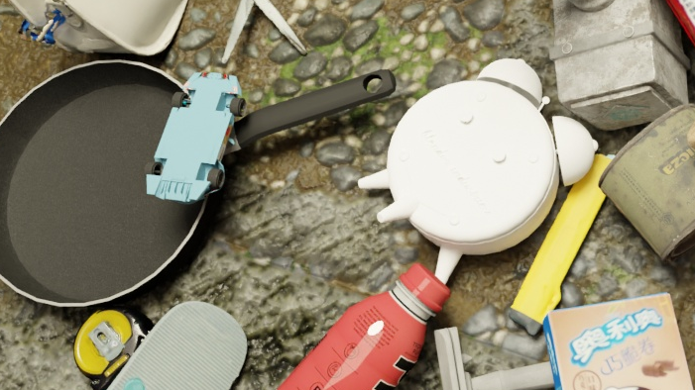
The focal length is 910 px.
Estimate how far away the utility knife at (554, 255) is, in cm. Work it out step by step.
Edges: (610, 155), (523, 327)
Real span across the view ≈ 14.4 cm
Span in the image = √((610 − 523)² + (327 − 155)²) = 193 px
Depth = focal length × real span / span in the image = 910 × 14.4 / 193 = 67.9 cm
